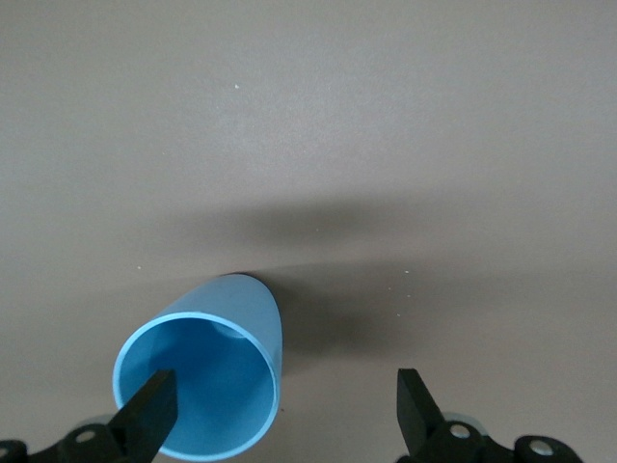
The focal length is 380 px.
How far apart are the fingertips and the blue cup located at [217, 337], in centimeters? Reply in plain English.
The blue cup located at [217, 337] is located 11.6 cm from the end effector's fingertips.
